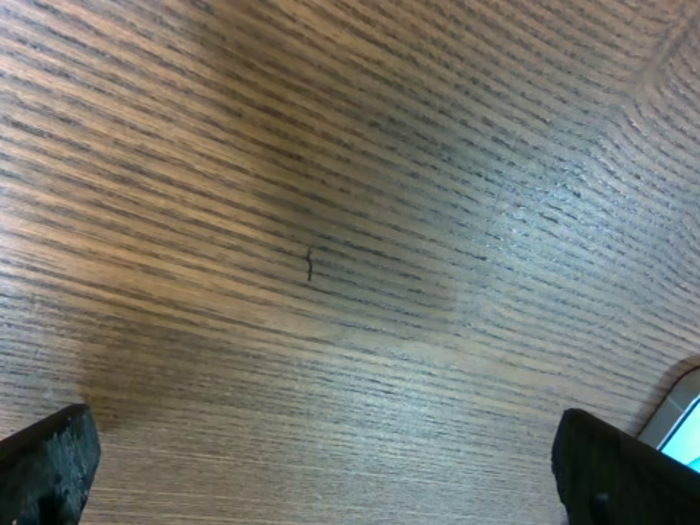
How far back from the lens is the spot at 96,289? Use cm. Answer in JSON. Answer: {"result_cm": 8.4}
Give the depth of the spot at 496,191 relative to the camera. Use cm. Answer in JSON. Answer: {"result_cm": 9.4}
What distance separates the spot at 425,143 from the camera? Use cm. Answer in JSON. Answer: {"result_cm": 8.6}
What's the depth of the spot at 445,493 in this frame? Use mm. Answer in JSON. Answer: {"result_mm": 145}
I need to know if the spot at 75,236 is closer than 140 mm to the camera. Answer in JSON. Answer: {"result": true}
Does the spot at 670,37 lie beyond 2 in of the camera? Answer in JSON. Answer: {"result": true}
